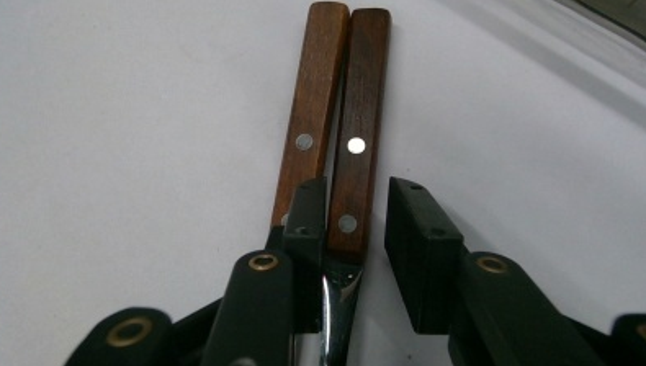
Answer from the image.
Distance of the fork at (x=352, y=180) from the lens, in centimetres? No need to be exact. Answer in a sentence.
In this image, the depth of the fork at (x=352, y=180) is roughly 11 centimetres.

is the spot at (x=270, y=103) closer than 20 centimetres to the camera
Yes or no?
Yes

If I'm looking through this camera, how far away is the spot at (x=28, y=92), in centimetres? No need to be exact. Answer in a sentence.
The spot at (x=28, y=92) appears at a camera distance of 15 centimetres.

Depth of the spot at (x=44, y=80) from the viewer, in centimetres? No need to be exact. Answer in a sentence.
The camera sees the spot at (x=44, y=80) at a depth of 15 centimetres.

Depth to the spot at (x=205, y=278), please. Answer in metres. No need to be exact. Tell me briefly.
The spot at (x=205, y=278) is at a depth of 0.12 metres.

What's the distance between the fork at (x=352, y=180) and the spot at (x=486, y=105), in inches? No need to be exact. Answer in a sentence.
The direct distance between the fork at (x=352, y=180) and the spot at (x=486, y=105) works out to 2 inches.

